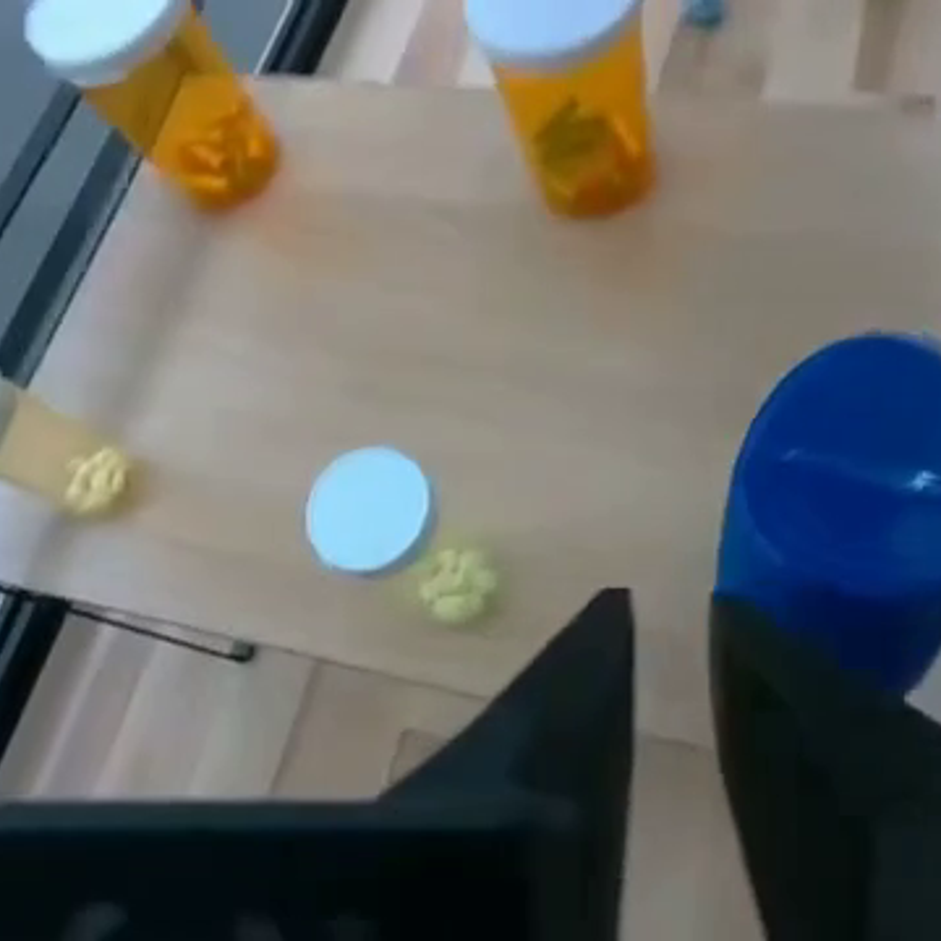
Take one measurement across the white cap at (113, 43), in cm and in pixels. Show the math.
Real span ≈ 3.7 cm
Edges: (30, 43), (165, 43)
Span in pixels = 165 - 30 = 135 px
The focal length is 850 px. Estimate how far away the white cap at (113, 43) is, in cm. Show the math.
Distance from the camera = focal length · real span / span in pixels = 850 · 3.7 / 135 = 23.3 cm
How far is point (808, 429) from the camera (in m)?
0.123
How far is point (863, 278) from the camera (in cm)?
23.7
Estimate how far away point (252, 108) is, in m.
0.278
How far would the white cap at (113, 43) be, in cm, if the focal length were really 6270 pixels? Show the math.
Distance from the camera = focal length · real span / span in pixels = 6270 · 3.7 / 135 = 171.8 cm
